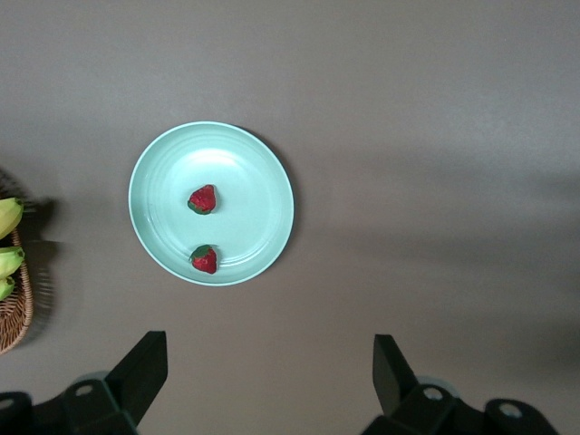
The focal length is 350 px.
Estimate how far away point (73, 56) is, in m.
0.407
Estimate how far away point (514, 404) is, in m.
0.096
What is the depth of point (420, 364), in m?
0.477
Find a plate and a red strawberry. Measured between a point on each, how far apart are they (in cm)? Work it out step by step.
Plate: pixel (246, 228), depth: about 44.0 cm
Red strawberry: pixel (202, 199), depth: about 40.9 cm
Offset in the image plane: about 5.9 cm
Depth offset = 44.0 - 40.9 = 3.1 cm
Total distance = sqrt(offset in the image plane^2 + depth offset^2) = sqrt(5.9^2 + 3.1^2) = 6.7 cm
